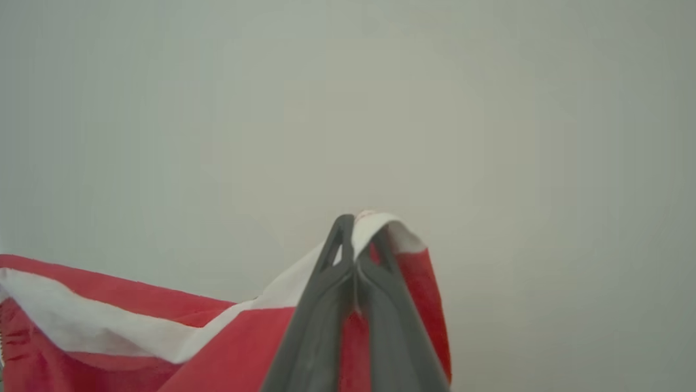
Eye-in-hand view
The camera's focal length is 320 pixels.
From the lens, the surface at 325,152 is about 393 millimeters away.
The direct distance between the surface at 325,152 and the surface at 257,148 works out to 93 millimeters.
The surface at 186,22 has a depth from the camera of 432 millimeters.
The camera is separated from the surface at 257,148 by 420 millimeters.
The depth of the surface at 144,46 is 447 millimeters.
